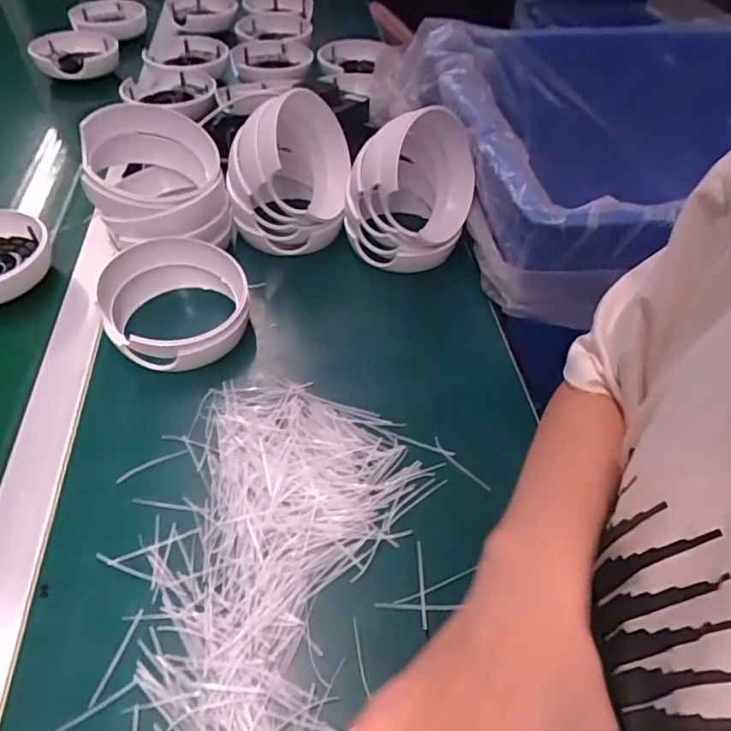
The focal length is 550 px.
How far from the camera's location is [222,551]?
0.345 m

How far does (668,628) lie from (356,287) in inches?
14.64

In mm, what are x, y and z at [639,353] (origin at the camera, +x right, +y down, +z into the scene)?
(146, -7, 294)

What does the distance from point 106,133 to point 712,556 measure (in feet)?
1.882

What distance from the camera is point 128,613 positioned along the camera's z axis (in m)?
0.324

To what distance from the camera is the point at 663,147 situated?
0.845 m

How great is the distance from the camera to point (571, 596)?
0.809 ft

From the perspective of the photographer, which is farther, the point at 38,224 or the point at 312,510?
the point at 38,224

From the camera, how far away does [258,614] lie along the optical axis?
0.322 m

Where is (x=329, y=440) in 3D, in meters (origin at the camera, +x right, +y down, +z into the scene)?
(-0.026, 0.055, 0.405)

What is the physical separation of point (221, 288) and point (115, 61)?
0.552 m

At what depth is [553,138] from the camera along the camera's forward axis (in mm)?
789

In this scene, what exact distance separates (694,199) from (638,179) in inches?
27.58

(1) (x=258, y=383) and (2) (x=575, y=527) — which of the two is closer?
(2) (x=575, y=527)

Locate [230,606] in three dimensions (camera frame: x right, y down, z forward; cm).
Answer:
(-8.0, 14.3, 32.7)

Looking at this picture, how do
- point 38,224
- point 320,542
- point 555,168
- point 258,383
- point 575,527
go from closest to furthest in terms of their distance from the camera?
point 575,527 → point 320,542 → point 258,383 → point 38,224 → point 555,168

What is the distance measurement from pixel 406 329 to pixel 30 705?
1.205 feet

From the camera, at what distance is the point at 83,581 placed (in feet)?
1.097

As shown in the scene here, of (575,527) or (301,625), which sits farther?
(301,625)

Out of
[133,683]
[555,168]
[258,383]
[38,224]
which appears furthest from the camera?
[555,168]

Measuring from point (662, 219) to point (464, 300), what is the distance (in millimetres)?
177

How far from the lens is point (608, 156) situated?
83.5 cm

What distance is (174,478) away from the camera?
38.5cm
